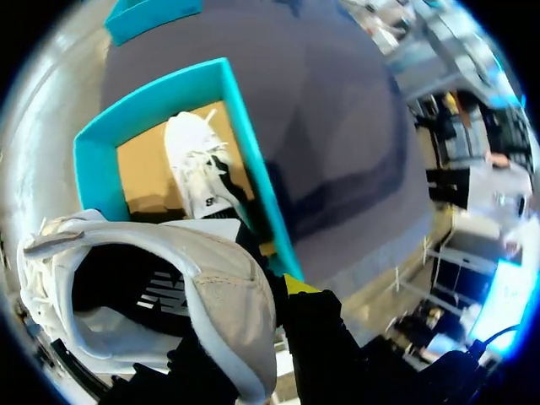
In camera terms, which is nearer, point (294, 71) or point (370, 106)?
point (294, 71)

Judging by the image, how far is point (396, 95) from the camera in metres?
0.430

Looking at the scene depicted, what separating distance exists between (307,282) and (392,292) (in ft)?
6.441

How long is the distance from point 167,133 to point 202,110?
104 millimetres

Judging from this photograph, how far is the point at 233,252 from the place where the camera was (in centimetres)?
8.3

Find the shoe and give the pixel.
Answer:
(170, 292)

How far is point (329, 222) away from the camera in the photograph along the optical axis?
40.6 cm

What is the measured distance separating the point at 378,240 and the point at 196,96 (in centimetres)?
58.2

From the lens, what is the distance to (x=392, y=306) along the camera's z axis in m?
1.602

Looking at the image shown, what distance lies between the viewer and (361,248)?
17.19 inches

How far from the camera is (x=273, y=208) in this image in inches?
9.10

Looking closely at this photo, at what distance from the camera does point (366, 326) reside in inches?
60.04

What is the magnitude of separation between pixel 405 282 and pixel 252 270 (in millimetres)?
2470

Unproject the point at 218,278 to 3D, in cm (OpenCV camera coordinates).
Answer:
(-2.0, 2.8, 6.4)

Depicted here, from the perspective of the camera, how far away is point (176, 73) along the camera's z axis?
184mm

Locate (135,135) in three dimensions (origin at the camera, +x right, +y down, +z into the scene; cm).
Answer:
(-29.4, -15.7, 28.9)

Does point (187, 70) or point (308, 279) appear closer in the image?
point (187, 70)

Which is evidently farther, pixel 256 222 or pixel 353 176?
pixel 353 176
